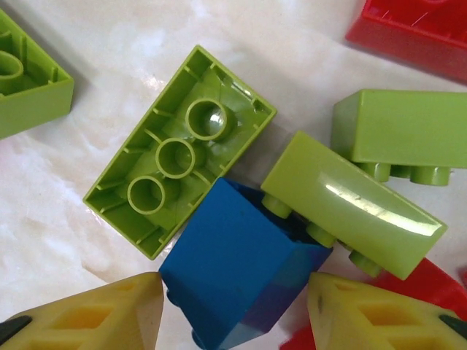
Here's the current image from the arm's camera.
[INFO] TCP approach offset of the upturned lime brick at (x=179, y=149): 30 mm
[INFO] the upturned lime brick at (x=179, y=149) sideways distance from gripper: 20 mm to the left
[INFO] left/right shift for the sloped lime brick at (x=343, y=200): 28 mm to the right
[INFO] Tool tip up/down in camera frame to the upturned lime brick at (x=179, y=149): up
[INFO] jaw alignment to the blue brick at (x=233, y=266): 1 mm to the left; 15 mm up
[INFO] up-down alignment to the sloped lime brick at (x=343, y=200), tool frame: 35 mm up
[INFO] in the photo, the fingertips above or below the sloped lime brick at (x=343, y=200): below
